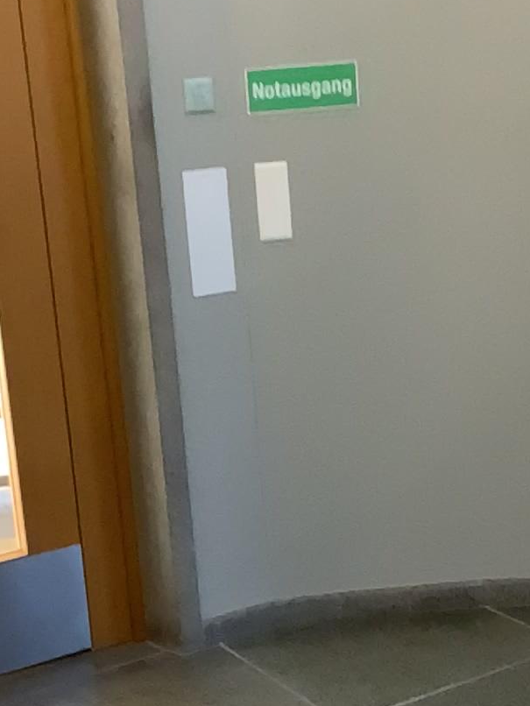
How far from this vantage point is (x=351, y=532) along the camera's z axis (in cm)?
396

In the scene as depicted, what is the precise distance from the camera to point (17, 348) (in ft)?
12.1

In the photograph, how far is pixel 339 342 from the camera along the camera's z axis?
3850 millimetres

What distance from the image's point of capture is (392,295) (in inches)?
151

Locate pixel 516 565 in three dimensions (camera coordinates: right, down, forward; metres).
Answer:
(0.72, 0.61, 3.99)

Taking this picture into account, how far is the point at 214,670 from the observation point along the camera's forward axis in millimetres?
3732

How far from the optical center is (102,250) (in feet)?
12.0

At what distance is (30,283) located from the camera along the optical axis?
3.67m

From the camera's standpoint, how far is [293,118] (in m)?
3.73

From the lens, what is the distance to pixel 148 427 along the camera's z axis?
3755mm
